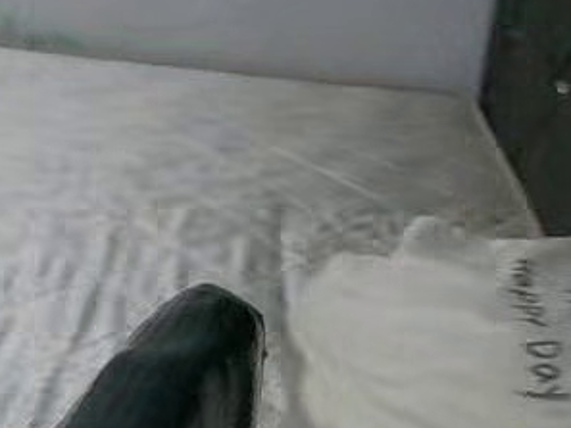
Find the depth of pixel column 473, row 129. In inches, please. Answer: 50.4 in.
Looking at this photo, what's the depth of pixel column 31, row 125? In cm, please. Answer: 117.4 cm.
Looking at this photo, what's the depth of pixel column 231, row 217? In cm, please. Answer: 97.8 cm.
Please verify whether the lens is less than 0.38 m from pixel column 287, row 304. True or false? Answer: False.
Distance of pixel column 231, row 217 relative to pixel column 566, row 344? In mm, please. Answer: 558 mm.
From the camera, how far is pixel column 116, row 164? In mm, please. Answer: 1086 mm.
